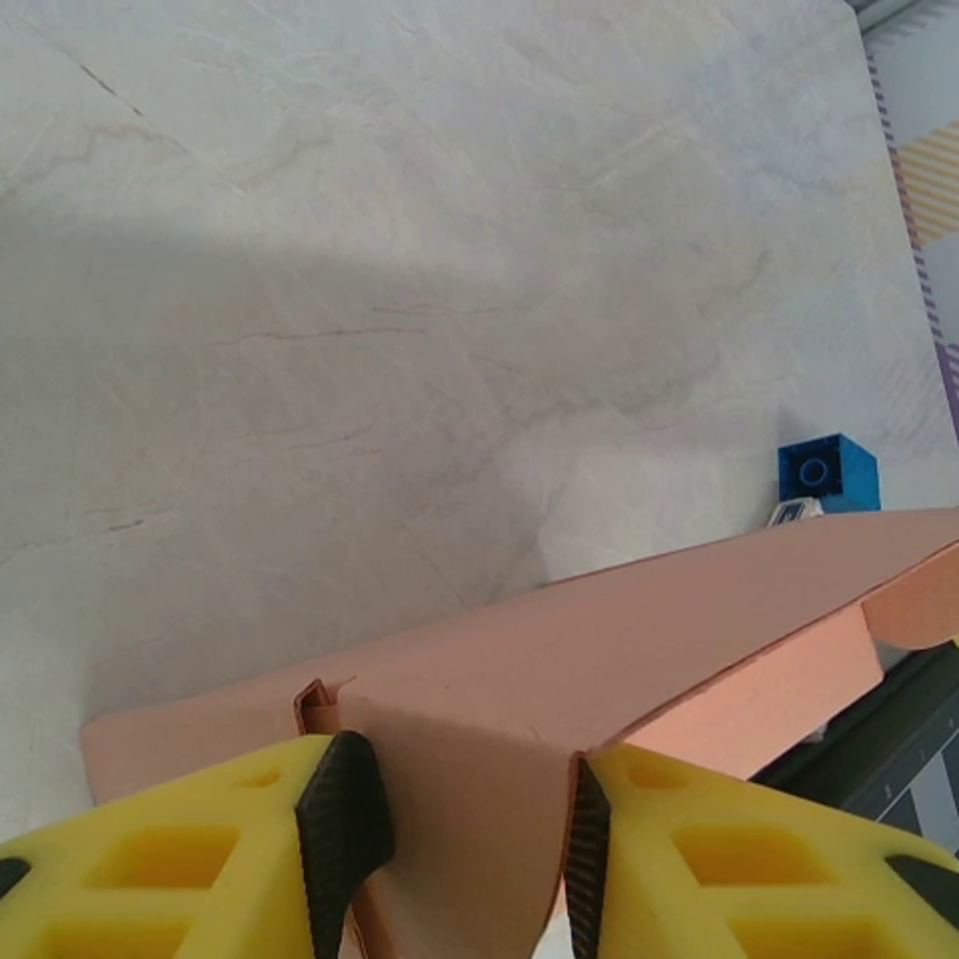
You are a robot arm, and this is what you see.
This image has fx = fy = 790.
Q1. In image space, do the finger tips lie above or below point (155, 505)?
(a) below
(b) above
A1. a

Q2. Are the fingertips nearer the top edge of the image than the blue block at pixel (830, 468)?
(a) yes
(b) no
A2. b

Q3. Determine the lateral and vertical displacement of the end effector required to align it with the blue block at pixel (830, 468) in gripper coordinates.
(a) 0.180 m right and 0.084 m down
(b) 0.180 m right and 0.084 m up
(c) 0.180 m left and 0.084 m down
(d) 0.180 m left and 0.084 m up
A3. a

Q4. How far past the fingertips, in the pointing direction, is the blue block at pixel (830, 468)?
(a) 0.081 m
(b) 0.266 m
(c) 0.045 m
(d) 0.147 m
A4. b

